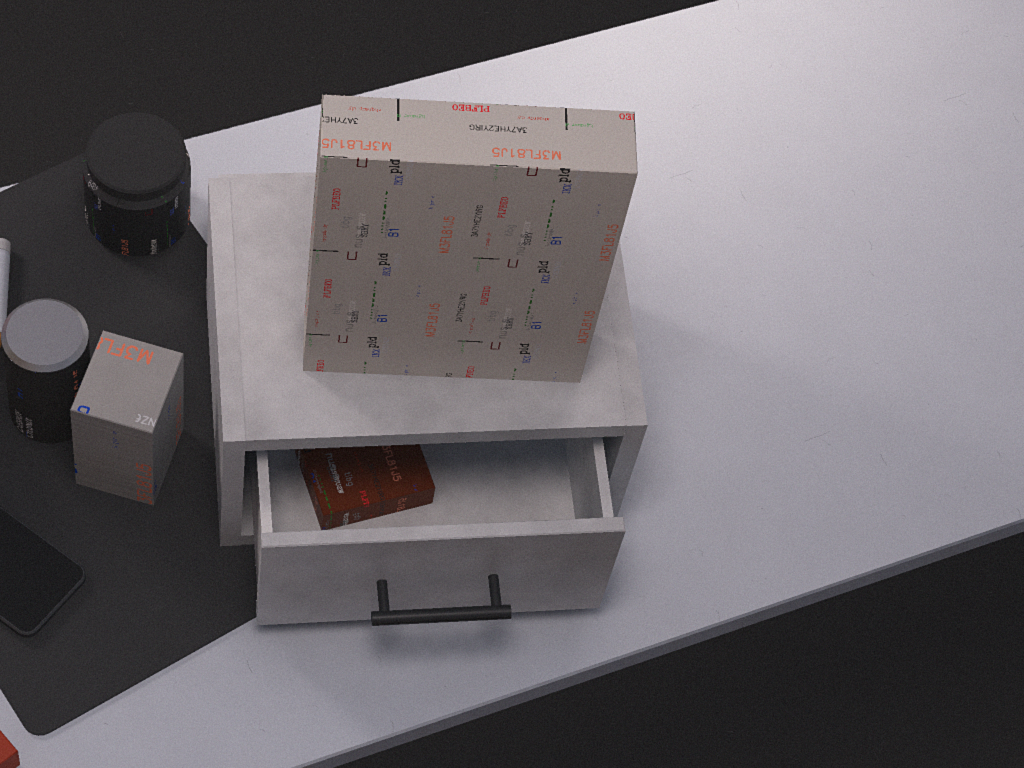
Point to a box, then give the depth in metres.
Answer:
(128, 417), 1.869 metres

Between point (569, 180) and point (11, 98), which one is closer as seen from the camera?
point (569, 180)

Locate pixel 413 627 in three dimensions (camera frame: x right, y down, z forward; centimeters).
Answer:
(-7.7, 19.1, 194.3)

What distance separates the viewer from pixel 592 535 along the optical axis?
183.2cm

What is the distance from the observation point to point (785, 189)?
2197 millimetres

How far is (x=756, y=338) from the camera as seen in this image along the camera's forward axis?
2.115 meters

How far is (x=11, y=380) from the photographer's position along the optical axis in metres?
1.915

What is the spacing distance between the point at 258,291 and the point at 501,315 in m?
0.208

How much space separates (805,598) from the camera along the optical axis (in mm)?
2004

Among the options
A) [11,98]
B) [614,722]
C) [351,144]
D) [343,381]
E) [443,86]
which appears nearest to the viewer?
[351,144]

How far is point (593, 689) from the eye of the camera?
272.5cm

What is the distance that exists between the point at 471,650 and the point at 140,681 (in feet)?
0.842

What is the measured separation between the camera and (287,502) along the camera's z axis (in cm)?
196.1

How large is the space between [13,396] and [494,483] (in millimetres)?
385

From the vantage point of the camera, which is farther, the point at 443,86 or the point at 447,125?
the point at 443,86

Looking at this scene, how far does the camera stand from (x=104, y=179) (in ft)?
6.572

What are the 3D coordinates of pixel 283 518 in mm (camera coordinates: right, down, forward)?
(-180, 106, 1954)

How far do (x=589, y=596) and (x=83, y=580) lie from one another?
1.287ft
